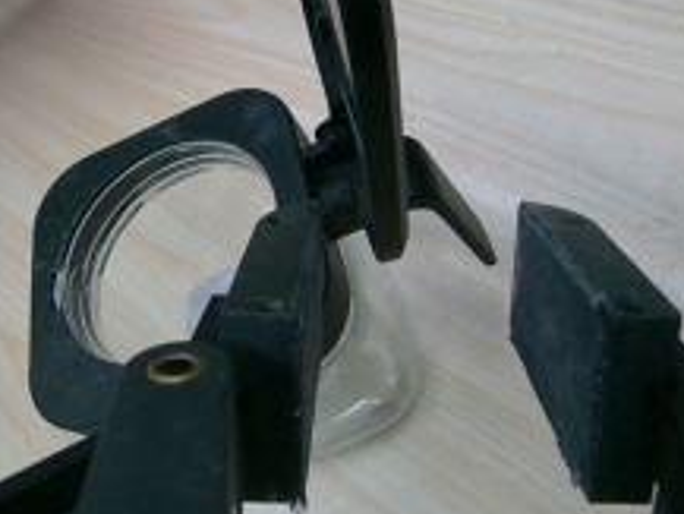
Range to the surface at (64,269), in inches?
about 6.6 in
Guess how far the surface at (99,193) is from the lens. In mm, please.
about 173 mm
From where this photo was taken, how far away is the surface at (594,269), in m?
about 0.082 m
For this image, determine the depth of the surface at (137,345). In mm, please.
about 253 mm
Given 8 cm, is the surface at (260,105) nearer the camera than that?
no
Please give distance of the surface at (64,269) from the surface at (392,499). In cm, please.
about 11.0 cm
